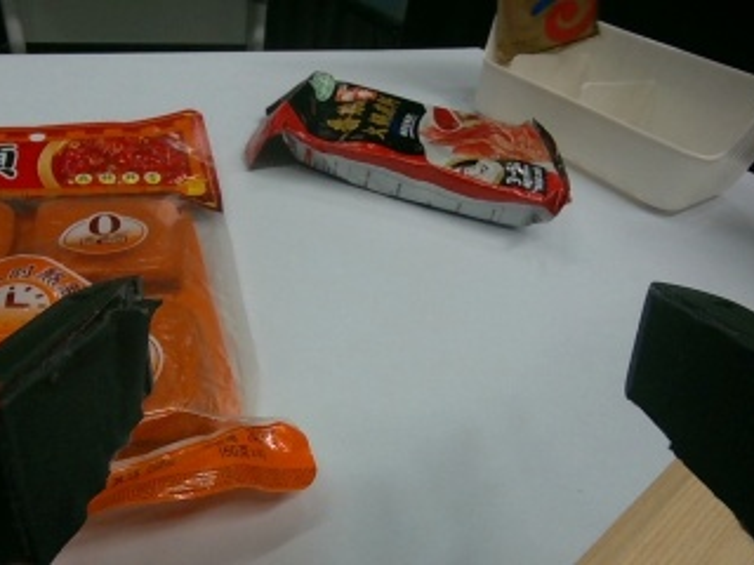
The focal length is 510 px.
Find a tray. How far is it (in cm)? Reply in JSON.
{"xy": [656, 116], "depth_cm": 48.3}
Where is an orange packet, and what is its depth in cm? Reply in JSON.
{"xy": [20, 257], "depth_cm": 19.9}
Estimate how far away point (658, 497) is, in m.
0.193
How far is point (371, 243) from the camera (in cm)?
29.3
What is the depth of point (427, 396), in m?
0.211
